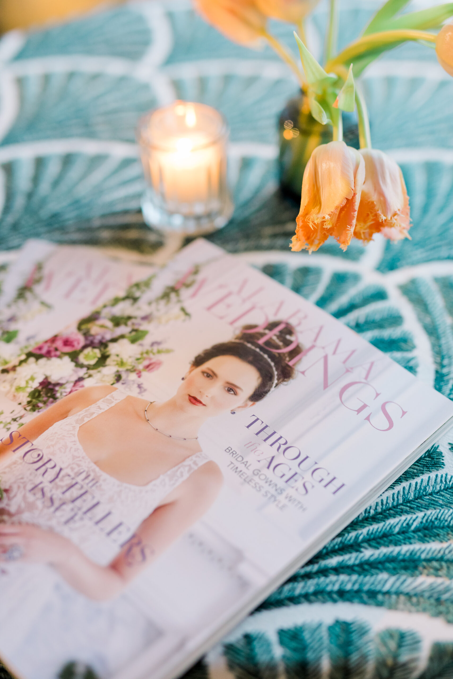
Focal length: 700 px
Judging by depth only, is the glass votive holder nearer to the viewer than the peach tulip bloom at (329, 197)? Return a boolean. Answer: false
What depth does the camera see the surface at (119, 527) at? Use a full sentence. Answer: Looking through the camera, the surface at (119, 527) is about 31.1 centimeters away.
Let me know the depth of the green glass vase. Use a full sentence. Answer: The scene depth at the green glass vase is 42.5 centimeters.
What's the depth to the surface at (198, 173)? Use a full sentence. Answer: The surface at (198, 173) has a depth from the camera of 43.4 centimeters.
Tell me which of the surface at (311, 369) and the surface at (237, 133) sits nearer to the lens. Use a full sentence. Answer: Comparing how far the surface at (311, 369) and the surface at (237, 133) are from the camera, the nearer is the surface at (311, 369).
